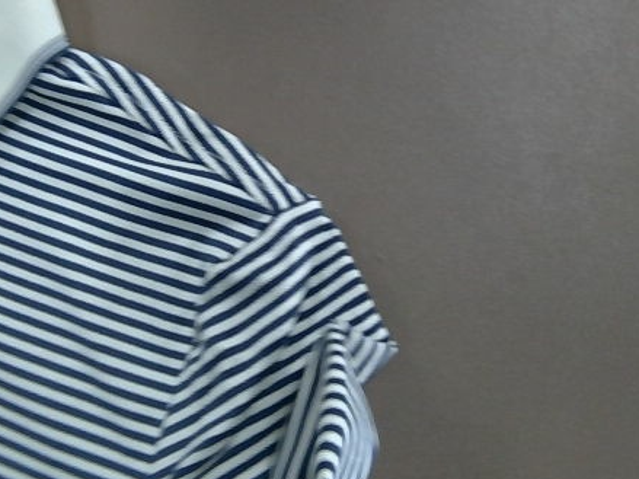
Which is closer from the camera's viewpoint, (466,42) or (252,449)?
(252,449)

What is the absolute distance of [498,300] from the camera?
238 mm

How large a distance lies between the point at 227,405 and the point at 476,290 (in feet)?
0.31

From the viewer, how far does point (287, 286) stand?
9.01 inches

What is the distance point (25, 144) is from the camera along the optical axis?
25.6 centimetres

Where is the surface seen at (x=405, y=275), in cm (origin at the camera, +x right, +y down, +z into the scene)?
(3.0, 1.3, 24.1)

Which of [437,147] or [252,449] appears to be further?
[437,147]

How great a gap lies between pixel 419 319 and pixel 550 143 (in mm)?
79

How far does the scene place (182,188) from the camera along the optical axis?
0.795 feet

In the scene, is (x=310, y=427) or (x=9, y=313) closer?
(x=310, y=427)

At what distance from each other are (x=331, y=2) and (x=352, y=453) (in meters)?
0.17

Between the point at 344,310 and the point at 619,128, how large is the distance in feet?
0.39

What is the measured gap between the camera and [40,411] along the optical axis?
0.23 m

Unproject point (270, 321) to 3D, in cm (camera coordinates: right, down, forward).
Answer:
(-1.7, 2.8, 22.8)

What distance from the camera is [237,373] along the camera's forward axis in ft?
0.74

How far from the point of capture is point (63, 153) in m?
0.25

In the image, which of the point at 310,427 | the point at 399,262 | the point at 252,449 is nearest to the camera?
the point at 310,427

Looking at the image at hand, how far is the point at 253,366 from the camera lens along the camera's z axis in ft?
0.74

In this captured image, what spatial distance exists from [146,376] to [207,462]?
3.7cm

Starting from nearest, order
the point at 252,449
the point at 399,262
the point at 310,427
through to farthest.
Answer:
the point at 310,427, the point at 252,449, the point at 399,262

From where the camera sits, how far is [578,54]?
25.3 centimetres

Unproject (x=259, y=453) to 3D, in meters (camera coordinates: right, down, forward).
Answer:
(-0.019, 0.069, 0.220)

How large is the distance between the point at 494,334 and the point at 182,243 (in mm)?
115
